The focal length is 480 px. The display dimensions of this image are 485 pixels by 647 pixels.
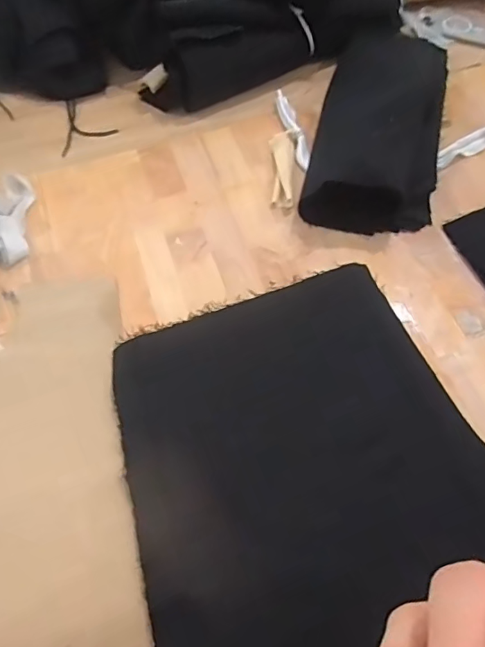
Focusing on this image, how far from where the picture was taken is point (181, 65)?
0.78m

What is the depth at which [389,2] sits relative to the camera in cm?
88.6

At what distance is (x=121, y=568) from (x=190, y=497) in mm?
90

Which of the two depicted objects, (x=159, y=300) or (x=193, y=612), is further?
(x=159, y=300)

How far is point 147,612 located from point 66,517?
0.391ft

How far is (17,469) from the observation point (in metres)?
0.50

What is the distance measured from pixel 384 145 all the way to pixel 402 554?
488 millimetres

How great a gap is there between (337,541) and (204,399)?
18.9 centimetres

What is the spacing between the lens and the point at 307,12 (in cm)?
82.3

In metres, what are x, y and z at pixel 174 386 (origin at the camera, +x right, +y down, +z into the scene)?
(-0.071, 0.067, 0.511)

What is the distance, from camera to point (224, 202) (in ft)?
2.31

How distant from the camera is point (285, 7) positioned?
811 millimetres

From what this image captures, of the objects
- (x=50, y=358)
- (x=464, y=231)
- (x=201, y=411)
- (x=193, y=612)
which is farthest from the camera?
(x=464, y=231)

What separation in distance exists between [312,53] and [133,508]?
31.38 inches

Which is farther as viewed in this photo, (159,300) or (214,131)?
(214,131)

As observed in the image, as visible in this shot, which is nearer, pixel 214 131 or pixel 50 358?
pixel 50 358

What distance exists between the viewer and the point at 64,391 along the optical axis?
0.56 meters

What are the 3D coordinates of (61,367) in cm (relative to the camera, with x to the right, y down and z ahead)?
(-21.4, 5.2, 57.3)

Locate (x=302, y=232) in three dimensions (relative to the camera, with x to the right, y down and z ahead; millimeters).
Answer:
(83, -126, 669)

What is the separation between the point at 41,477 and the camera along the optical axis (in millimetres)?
499

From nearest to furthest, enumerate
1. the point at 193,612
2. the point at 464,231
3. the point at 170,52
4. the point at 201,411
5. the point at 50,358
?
the point at 193,612
the point at 201,411
the point at 50,358
the point at 464,231
the point at 170,52

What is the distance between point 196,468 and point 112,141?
56.0 cm

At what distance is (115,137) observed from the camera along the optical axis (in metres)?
0.80
